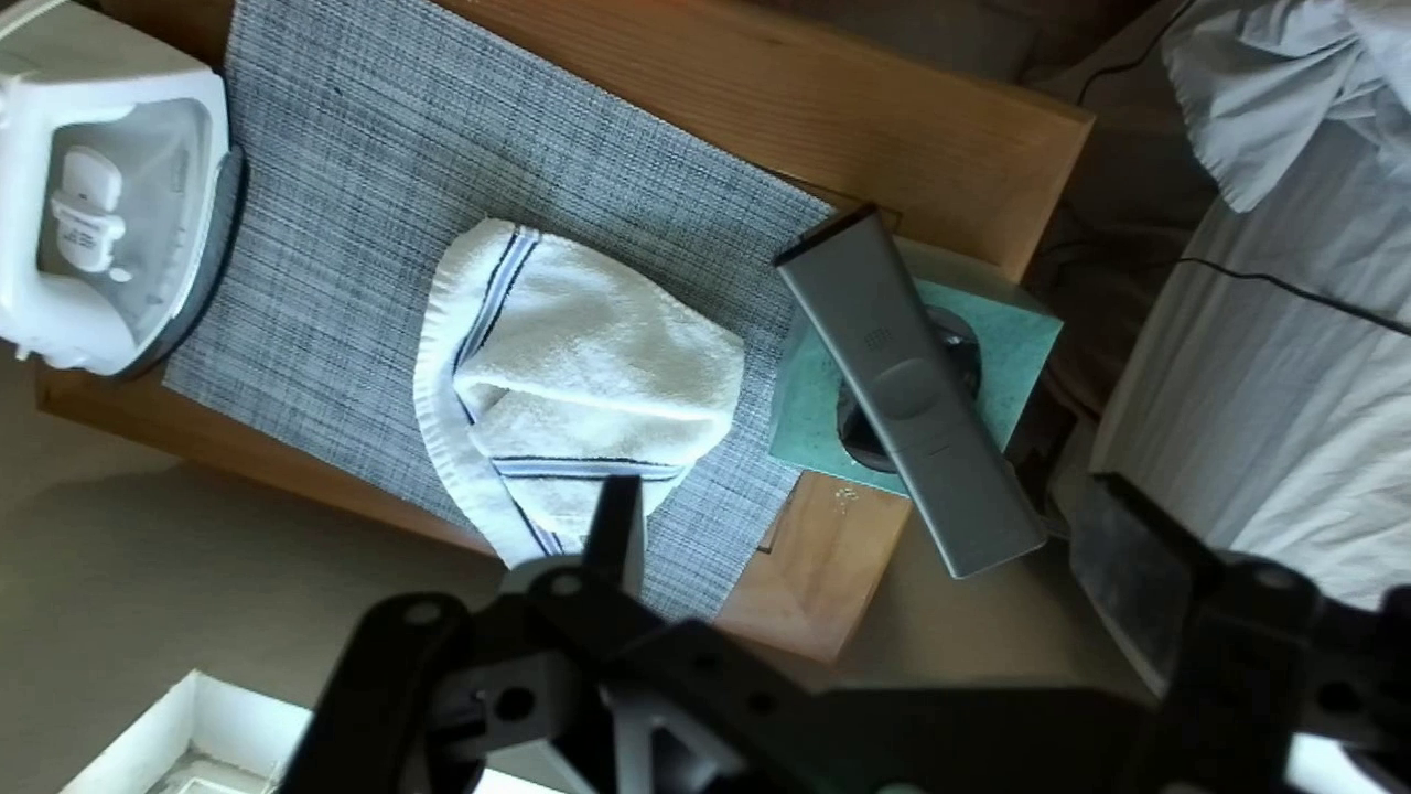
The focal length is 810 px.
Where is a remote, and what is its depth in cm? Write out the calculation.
Location: (916, 385)
Opposite edges: (866, 420), (958, 372)
Size in pixels = √((958 − 866)² + (420 − 372)²) = 104 px
True size ≈ 5.0 cm
Distance from the camera = focal length × true size / size in pixels = 810 × 5.0 / 104 = 38.9 cm
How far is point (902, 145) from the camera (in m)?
0.479
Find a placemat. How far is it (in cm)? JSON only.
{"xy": [364, 142], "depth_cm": 51.8}
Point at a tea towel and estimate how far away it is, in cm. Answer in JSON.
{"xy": [594, 376], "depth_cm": 53.7}
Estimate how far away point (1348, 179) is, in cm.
63.2
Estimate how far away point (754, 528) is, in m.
0.623
